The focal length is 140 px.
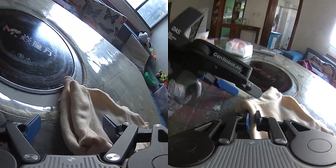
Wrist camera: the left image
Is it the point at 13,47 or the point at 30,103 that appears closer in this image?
the point at 30,103

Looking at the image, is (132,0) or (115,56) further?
(132,0)

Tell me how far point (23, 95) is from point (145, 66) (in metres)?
2.577

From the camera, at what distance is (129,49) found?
2131 millimetres

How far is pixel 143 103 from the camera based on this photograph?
49.6cm

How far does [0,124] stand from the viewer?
0.414 ft

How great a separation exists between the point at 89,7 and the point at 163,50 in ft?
5.879

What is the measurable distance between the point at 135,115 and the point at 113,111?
77mm

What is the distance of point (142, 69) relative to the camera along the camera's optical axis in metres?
2.205

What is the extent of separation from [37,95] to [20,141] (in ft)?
0.404

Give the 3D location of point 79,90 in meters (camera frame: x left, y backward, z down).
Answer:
(0.006, -0.215, 0.010)

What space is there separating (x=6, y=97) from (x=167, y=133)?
0.554 feet

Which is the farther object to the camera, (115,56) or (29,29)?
(115,56)

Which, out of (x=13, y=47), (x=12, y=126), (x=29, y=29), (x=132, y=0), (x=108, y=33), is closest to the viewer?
(x=12, y=126)

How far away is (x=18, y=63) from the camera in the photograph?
196 millimetres

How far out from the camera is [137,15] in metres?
2.588

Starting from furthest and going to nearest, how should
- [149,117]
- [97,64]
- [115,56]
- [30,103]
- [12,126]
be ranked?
[115,56], [149,117], [97,64], [30,103], [12,126]

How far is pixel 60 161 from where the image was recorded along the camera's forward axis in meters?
0.061

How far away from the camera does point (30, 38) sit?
0.823 feet

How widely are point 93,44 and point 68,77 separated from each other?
0.262m

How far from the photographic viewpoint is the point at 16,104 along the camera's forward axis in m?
0.157

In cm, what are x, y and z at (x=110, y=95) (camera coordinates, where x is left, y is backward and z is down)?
(-6.5, -34.0, 2.8)

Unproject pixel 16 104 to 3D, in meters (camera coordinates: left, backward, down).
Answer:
(0.083, -0.156, 0.025)
